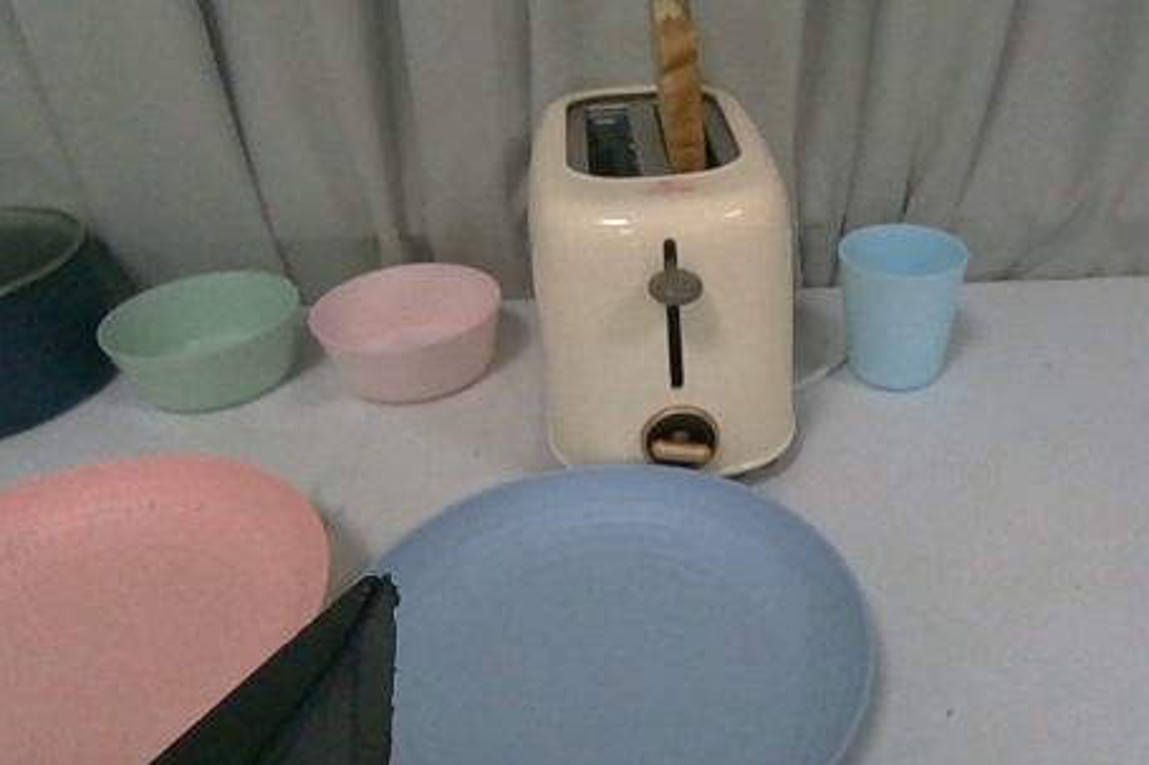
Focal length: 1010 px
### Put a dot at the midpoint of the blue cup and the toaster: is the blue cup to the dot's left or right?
right

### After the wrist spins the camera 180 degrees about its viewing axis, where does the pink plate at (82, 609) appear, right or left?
right

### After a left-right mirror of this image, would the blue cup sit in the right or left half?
left

